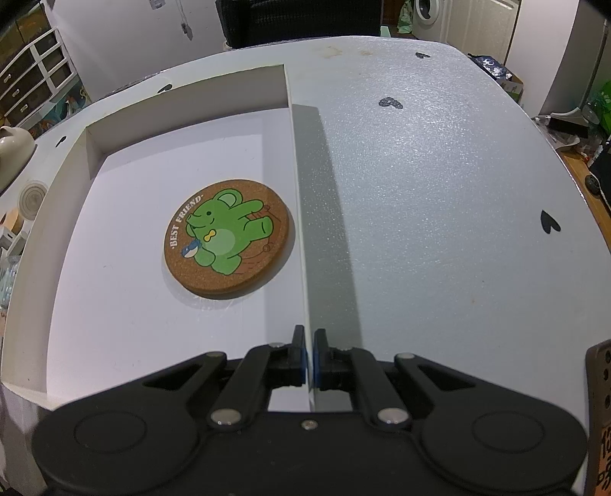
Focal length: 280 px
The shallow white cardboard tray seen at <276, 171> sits 23.0 centimetres from the camera.
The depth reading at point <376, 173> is 22.2 centimetres.
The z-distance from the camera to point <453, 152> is 23.2 centimetres.
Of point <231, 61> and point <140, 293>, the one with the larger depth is point <231, 61>.
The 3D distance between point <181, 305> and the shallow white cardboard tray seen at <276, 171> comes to 13.2 centimetres.
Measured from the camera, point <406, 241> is 19.2 centimetres away.
